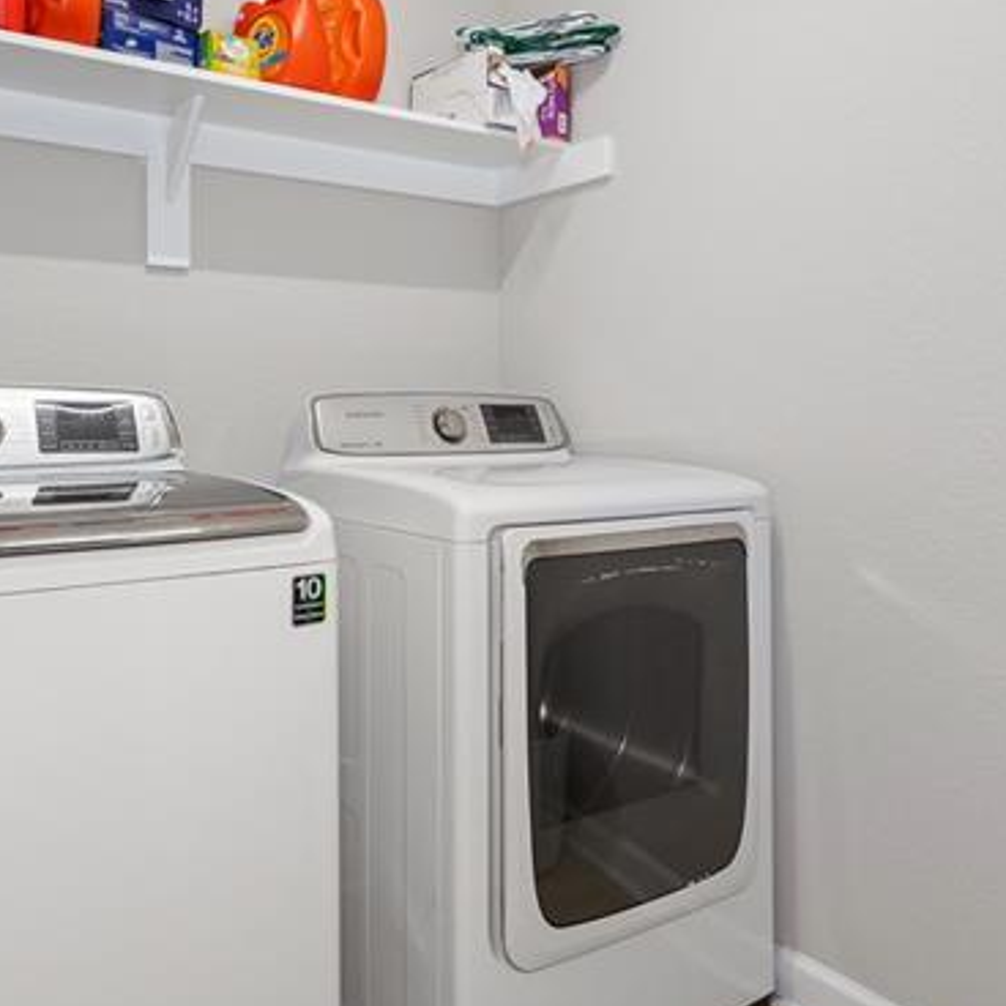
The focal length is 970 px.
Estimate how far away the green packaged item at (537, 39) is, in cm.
220.1
